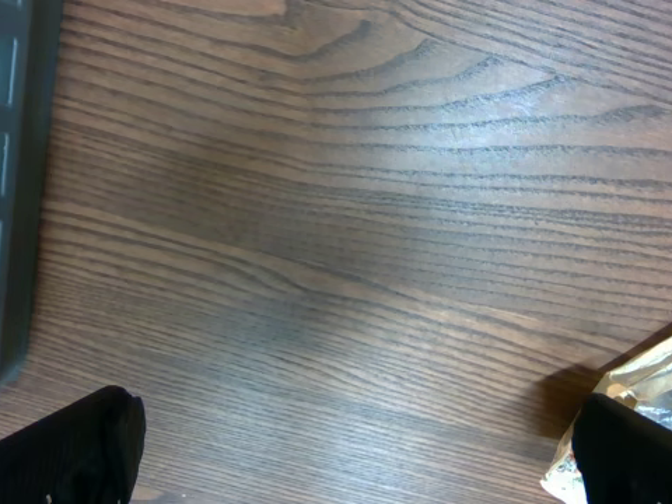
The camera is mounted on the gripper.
Length of the straight line joining point x=39, y=402 and point x=412, y=290?
[1] 40 cm [2] 70 cm [3] 13 cm [4] 22 cm
4

Seen from the camera, which is farther off, point x=605, y=150 or point x=172, y=366?
[1] point x=605, y=150 [2] point x=172, y=366
2

Can you tell how far point x=395, y=419 is from the camera?
[1] 55 cm [2] 26 cm
2

